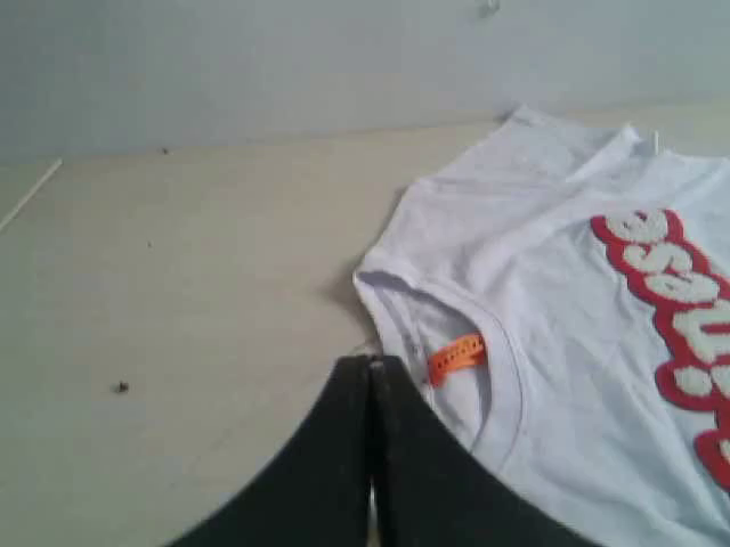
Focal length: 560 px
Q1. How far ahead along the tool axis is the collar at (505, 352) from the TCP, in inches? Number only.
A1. 8.4

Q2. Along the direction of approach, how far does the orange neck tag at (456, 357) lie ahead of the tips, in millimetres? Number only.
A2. 206

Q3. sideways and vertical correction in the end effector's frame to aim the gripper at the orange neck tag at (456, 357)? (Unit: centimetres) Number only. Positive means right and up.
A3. 5.7, -11.6

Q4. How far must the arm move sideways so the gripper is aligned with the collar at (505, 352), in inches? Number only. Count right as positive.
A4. 3.5

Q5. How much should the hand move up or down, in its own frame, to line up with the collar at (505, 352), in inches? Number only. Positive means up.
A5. -4.6

